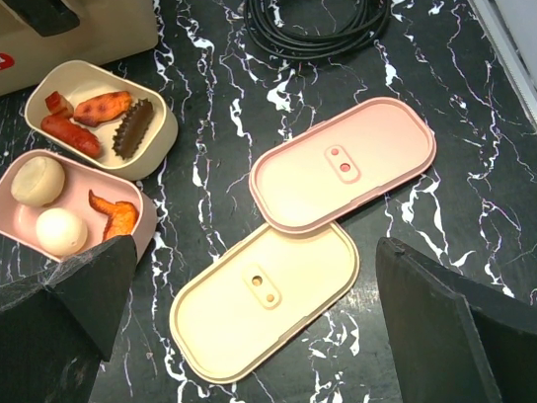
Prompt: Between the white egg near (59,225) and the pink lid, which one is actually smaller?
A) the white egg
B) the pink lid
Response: A

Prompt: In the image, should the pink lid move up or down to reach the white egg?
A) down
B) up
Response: A

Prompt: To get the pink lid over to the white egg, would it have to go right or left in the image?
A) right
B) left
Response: B

